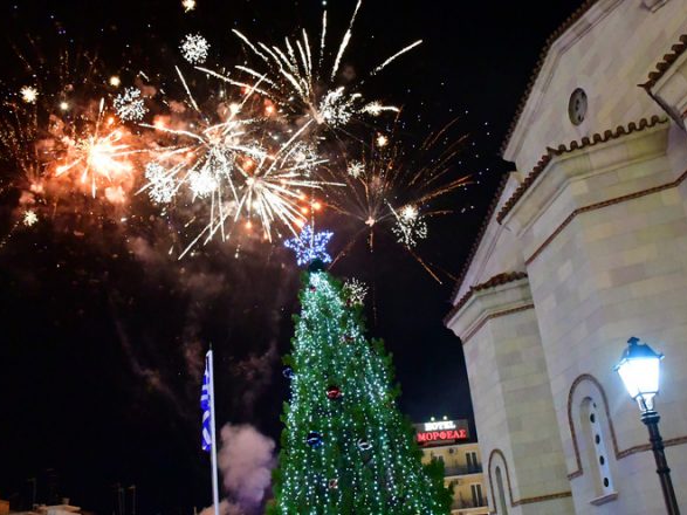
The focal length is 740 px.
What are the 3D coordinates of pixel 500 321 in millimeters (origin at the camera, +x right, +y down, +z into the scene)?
(4324, 1764, 20585)

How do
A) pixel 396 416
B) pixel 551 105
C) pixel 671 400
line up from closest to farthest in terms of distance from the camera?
1. pixel 671 400
2. pixel 396 416
3. pixel 551 105

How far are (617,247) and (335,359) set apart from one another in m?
6.35

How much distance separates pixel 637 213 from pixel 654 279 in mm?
1419

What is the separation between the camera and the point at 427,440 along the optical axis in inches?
2962

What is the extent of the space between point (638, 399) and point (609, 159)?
691cm

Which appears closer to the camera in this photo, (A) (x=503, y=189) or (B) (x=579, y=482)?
(B) (x=579, y=482)

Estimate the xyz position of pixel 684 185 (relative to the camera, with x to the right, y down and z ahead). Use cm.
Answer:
(669, -142, 1484)

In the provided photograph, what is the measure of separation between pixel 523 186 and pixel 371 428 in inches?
251

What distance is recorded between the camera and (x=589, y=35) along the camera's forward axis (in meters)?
18.2

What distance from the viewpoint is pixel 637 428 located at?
13831 mm

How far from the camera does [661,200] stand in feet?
49.5

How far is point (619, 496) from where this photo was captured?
14166mm

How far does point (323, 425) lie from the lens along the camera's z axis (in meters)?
15.8

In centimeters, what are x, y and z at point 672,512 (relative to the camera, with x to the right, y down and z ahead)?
(401, 311, 921)

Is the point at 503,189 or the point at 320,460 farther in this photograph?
the point at 503,189

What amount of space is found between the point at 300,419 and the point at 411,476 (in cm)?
266

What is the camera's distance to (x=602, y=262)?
15.0 metres

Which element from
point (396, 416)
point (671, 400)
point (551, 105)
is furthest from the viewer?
point (551, 105)

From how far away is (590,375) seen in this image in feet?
49.6

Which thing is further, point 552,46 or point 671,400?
point 552,46

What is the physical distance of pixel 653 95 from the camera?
14037 mm

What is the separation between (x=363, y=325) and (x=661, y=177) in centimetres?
704
